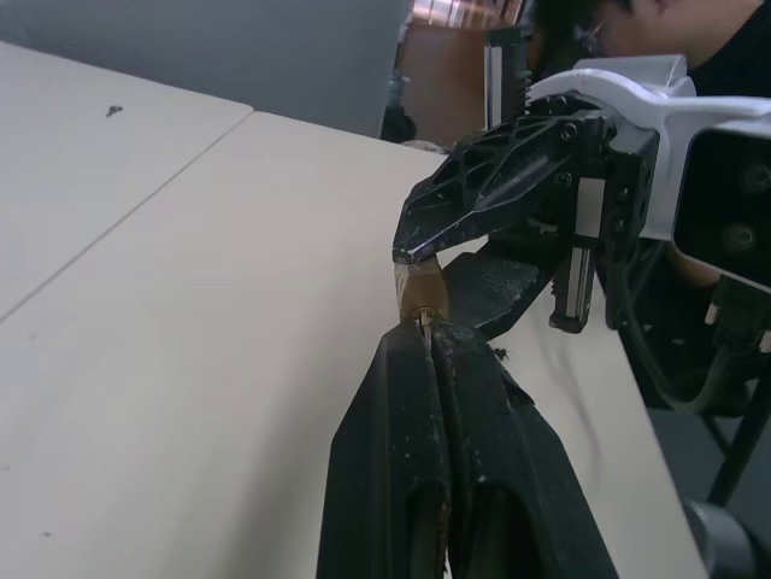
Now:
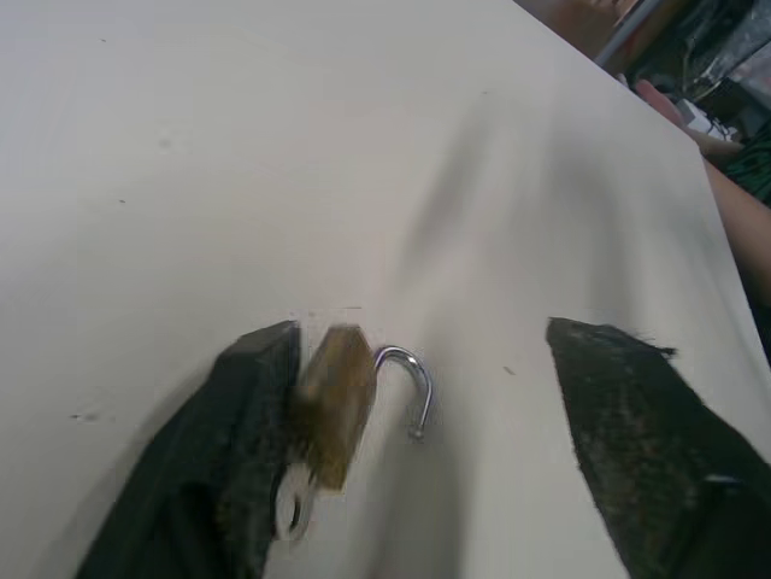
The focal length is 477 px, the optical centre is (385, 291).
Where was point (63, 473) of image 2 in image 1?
out of view
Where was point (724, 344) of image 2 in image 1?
[588, 365]
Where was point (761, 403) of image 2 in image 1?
[621, 399]
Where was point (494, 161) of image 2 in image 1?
[384, 307]
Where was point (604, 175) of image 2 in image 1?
hidden
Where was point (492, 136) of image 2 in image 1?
[380, 286]
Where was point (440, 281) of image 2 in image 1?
hidden
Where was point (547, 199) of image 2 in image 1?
hidden
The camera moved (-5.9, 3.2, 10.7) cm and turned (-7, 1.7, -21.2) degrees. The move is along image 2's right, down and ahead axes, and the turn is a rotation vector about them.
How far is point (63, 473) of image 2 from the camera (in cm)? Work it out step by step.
Same point in image 1: out of view, so can't triangulate
Estimated depth ≈ 7.9 cm
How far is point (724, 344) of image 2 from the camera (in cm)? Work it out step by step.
Same point in image 1: (588, 365)
Lens distortion: small
Without the rotation = (588, 365) rotated by (7, -1.7, 21.2) degrees = (539, 370)
Parallax in x = 539 - 724 = -185 px
Pixels from centre = 539 - 385 = 154 px
Depth = (focal length · move right - pixels from centre · move ahead) / parallax = (477 · (-5.9) - 154 · 10.7) / (-185) = (-2814.3 - 1647.8) / (-185) = -4462.1 / (-185) = 24.1 cm
